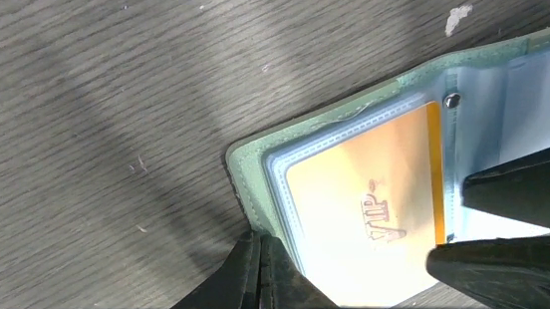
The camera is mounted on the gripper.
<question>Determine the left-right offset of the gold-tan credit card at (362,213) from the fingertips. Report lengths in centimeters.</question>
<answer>right by 3.7 centimeters</answer>
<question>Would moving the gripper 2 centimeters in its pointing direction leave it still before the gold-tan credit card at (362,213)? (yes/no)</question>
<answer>no</answer>
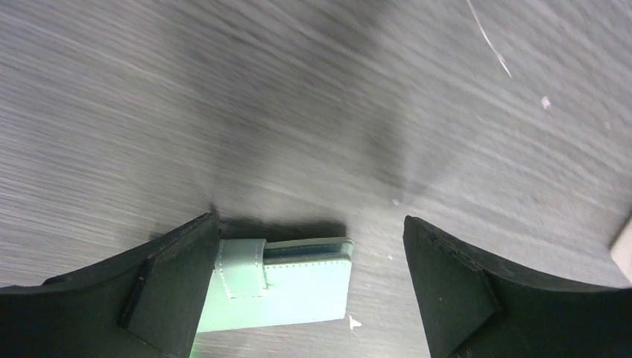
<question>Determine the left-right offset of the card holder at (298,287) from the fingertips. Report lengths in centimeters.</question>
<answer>left by 0.6 centimeters</answer>
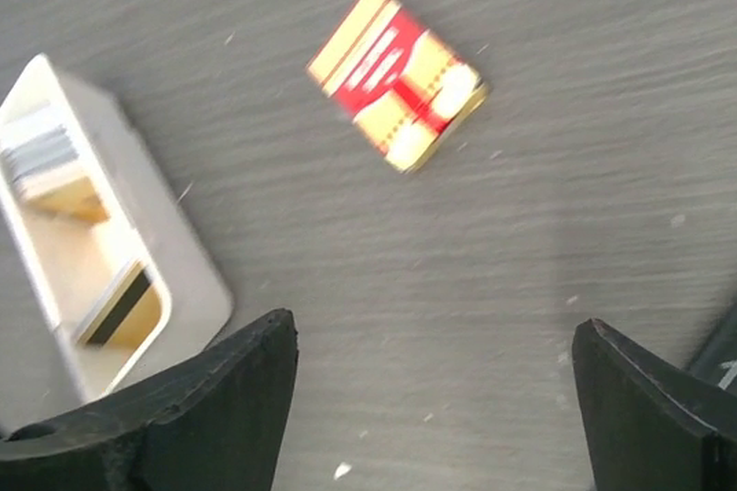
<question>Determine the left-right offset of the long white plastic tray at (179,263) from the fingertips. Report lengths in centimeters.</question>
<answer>left by 17.1 centimeters</answer>
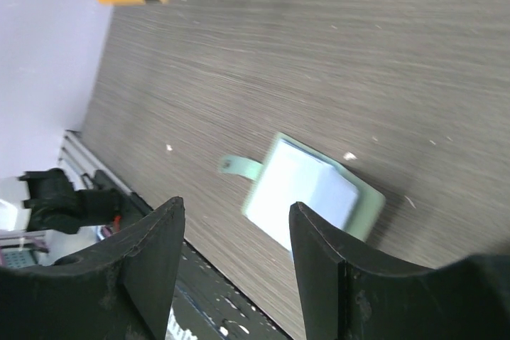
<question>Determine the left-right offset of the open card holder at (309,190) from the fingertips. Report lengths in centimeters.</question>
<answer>right by 6.8 centimeters</answer>
